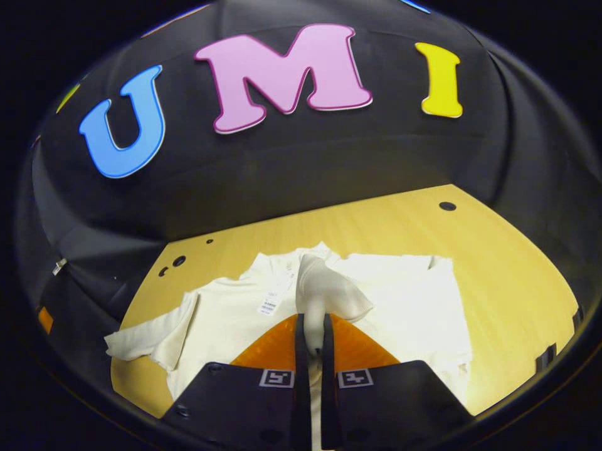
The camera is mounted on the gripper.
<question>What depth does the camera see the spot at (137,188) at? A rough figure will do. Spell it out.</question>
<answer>Eighteen inches</answer>
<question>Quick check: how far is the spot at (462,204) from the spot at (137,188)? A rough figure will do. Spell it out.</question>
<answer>Forty inches</answer>
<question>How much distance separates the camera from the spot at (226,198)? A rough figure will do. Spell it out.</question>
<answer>Twenty-two inches</answer>
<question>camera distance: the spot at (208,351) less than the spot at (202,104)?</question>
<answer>Yes</answer>
